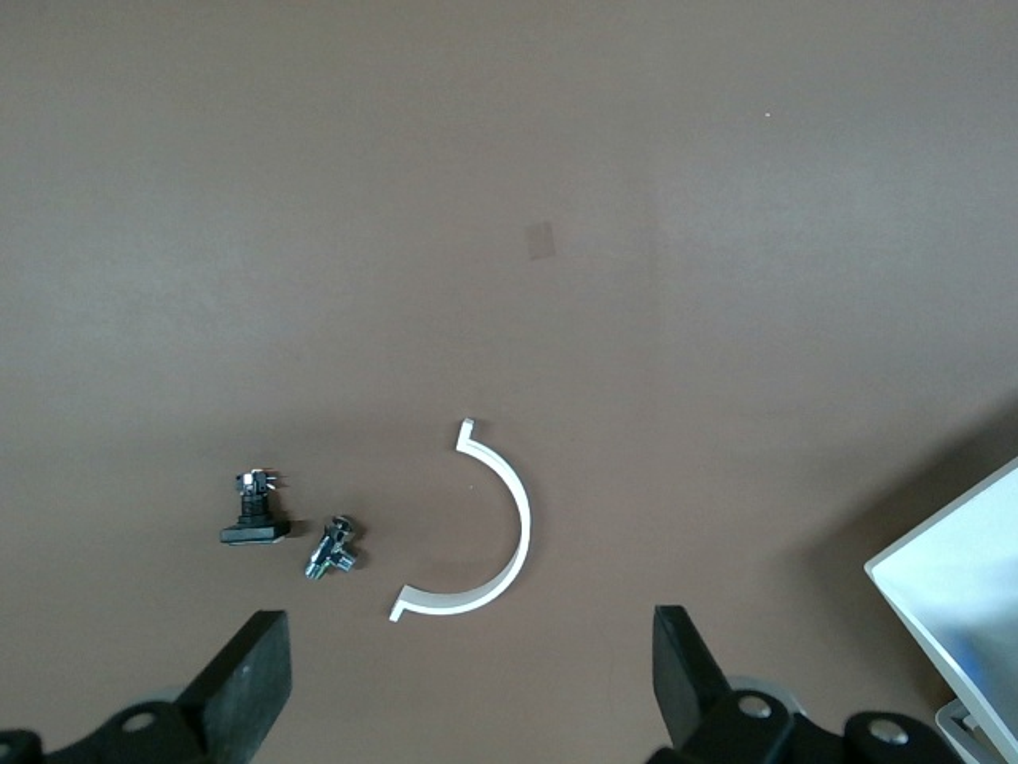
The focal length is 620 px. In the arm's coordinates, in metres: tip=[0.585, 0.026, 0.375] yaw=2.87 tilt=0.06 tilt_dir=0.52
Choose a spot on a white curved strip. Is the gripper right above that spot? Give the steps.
White curved strip: at (430, 604)
Spot straight below the gripper: (519, 403)
Gap right in the picture ≈ -0.084 m
Gap up in the picture ≈ -0.182 m
Picture right, in the arm's axes = (cos(yaw), sin(yaw)) = (cos(2.87), sin(2.87)) = (-0.963, 0.268)
Picture up, in the arm's axes = (-sin(yaw), cos(yaw)) = (-0.268, -0.963)
Move = gap right * picture right + gap up * picture up = -0.084 * (-0.963, 0.268) + (-0.182) * (-0.268, -0.963) = (0.130, 0.153) m
New position = tip + move = (0.585, 0.026) + (0.130, 0.153) = (0.715, 0.179) m
Distance to move = sqrt(0.130^2 + 0.153^2) = 0.201 m
Lined up (within 0.02 m)? 0.201 >= 0.02, so no
